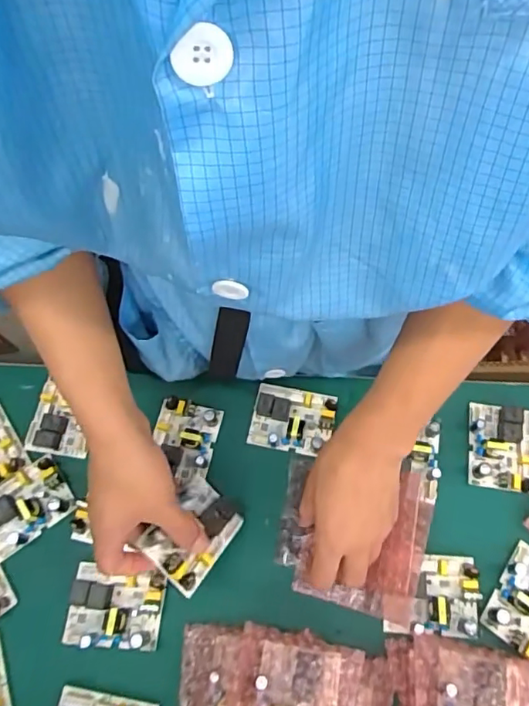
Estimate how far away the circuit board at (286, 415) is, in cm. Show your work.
Edges: (252, 413), (334, 429)
Actual span ≈ 8.2 cm
Span in the image = √((334 − 252)² + (429 − 413)²) = 84 px
Focal length ≈ 540 px
Depth = focal length × actual span ÷ span in the image = 540 × 8.2 ÷ 84 = 52.7 cm
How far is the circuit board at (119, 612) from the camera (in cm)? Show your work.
Edges: (68, 600), (162, 615)
Actual span ≈ 8.1 cm
Span in the image = √((162 − 68)² + (615 − 600)²) = 95 px
Depth = focal length × actual span ÷ span in the image = 540 × 8.1 ÷ 95 = 46.0 cm
